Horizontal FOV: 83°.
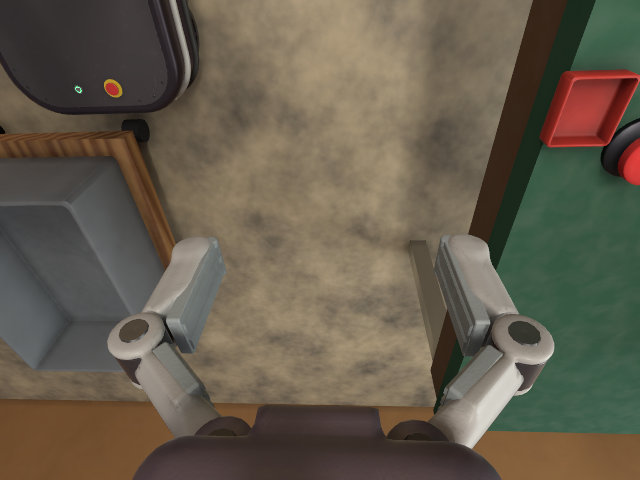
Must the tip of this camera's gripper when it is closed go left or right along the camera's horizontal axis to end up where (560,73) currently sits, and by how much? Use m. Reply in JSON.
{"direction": "right", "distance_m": 0.309}

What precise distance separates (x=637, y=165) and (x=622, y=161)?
0.017 metres

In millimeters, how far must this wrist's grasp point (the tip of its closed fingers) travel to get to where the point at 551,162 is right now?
543

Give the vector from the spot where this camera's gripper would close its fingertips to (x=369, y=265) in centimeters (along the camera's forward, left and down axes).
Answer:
(162.4, -23.5, 11.8)

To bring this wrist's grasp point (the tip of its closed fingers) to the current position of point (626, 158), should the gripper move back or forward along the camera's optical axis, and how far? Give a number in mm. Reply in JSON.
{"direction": "forward", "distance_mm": 361}

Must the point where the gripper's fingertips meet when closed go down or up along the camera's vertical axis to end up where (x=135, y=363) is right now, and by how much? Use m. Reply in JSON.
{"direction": "down", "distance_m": 0.025}

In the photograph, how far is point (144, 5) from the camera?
864 millimetres

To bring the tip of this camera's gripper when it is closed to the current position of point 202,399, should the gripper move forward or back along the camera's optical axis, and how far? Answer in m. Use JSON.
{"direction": "back", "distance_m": 0.042}

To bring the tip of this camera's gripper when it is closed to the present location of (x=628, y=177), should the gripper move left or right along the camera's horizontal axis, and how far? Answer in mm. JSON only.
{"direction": "right", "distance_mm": 416}

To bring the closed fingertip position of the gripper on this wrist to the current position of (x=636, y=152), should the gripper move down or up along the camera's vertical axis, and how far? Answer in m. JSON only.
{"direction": "up", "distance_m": 0.117}

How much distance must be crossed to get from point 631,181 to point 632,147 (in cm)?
4.9

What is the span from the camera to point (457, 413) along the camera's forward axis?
7.3 cm

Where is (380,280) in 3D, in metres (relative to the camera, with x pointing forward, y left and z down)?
(1.805, -0.300, 0.201)

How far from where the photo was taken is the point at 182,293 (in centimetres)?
9.8

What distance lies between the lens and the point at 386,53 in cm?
115.5

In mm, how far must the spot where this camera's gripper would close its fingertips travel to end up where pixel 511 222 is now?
585

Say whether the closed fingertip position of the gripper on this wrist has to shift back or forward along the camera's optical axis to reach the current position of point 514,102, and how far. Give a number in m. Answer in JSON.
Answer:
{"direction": "forward", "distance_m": 0.497}

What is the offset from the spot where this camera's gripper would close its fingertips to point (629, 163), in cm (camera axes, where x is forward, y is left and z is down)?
(36.0, -40.6, -10.5)

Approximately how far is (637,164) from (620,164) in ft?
0.059

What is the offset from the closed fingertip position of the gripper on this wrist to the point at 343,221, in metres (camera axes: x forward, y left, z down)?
(1.463, -0.100, -0.084)
